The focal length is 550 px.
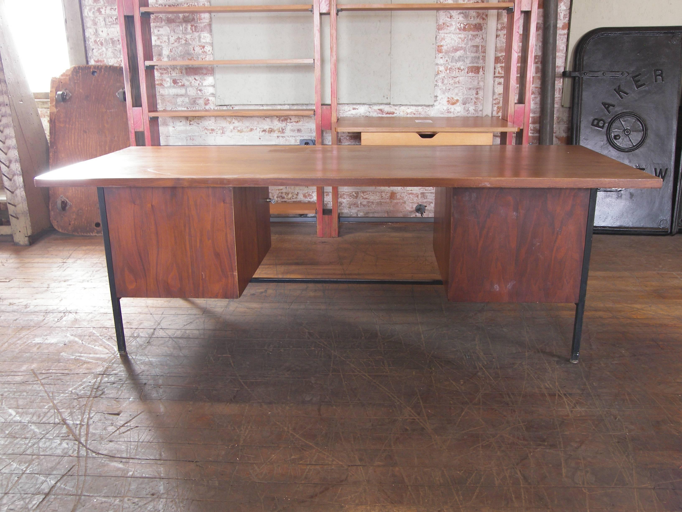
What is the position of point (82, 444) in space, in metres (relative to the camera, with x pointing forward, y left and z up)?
(1.78, 0.84, -0.61)

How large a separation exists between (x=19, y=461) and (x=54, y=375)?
538 millimetres

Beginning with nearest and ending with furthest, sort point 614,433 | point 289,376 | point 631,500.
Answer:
point 631,500 < point 614,433 < point 289,376

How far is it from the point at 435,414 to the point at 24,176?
3.53m

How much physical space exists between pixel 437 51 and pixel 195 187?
278 cm

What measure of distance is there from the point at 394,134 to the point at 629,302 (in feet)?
5.67

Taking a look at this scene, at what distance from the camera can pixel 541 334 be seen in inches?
99.3

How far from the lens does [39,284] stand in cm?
319

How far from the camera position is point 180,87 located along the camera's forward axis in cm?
432

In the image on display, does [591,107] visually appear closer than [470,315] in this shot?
No

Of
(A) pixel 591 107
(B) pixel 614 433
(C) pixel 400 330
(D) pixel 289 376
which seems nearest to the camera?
(B) pixel 614 433

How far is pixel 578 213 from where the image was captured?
2.06 meters

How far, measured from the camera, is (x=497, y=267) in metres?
2.14

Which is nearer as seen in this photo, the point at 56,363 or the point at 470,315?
the point at 56,363

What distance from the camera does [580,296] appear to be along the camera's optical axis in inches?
85.3

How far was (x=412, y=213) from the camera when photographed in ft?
14.9

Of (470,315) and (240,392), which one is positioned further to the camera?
(470,315)

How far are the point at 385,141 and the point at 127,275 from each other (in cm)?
202

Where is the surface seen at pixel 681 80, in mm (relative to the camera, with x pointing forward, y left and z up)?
(4008, -2492, 1286)

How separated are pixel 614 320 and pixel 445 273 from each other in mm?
989

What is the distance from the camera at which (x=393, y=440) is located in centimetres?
178

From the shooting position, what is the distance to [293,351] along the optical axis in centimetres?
237

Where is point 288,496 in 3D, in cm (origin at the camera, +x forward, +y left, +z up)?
(156, 15, -68)
